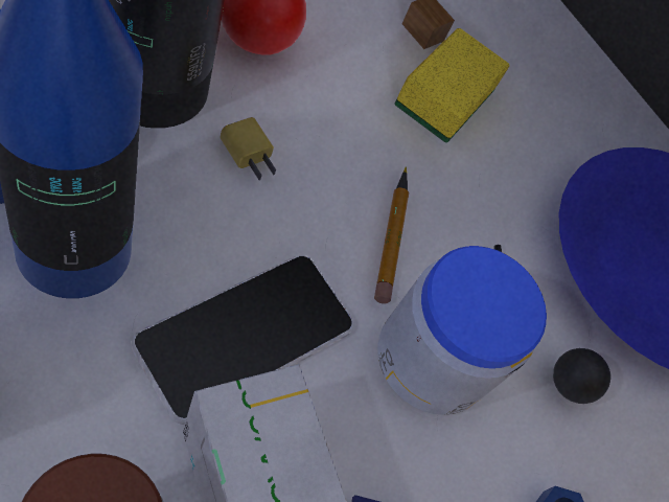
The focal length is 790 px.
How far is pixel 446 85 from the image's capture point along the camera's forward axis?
2.148 feet

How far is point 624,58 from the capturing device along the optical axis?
0.766m

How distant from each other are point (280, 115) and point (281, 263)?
14.1 centimetres

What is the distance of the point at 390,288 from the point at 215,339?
13.4cm

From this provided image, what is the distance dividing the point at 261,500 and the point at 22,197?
206 mm

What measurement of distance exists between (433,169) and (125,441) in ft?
1.073

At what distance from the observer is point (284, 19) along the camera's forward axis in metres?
0.623

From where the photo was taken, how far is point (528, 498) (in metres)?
0.534

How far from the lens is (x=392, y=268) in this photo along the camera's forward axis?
0.582 meters

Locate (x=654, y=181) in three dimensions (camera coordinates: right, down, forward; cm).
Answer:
(28.3, -6.1, 69.6)

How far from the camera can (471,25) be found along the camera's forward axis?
75.4 centimetres

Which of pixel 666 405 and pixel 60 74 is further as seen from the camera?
pixel 666 405

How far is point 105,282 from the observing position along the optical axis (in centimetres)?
52.1

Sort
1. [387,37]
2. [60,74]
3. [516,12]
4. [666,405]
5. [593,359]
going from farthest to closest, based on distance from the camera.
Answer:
[516,12] → [387,37] → [666,405] → [593,359] → [60,74]

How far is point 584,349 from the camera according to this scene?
564 millimetres

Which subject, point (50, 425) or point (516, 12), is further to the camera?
point (516, 12)

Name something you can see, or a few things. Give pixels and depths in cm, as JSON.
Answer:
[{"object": "plug", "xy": [248, 144], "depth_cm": 59.7}, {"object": "sponge", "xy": [451, 84], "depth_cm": 65.7}, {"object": "jar", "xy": [461, 329], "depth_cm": 46.9}, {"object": "marker", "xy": [392, 242], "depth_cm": 59.4}]

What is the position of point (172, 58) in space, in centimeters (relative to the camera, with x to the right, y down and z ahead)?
(-11.1, -13.3, 54.1)
